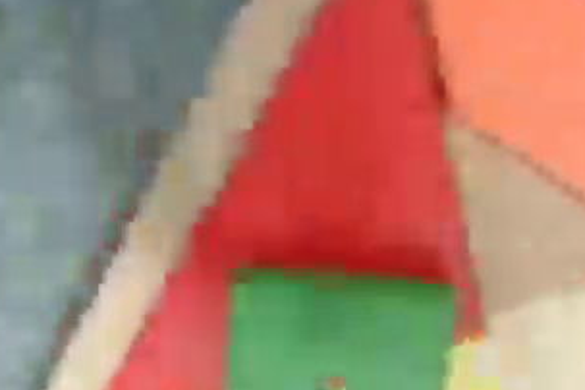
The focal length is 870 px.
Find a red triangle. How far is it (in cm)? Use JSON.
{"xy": [346, 172], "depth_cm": 13.9}
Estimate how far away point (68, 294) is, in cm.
15.5
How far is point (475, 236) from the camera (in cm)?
14.6
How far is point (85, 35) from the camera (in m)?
0.140
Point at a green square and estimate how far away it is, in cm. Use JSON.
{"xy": [342, 348], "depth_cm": 14.0}
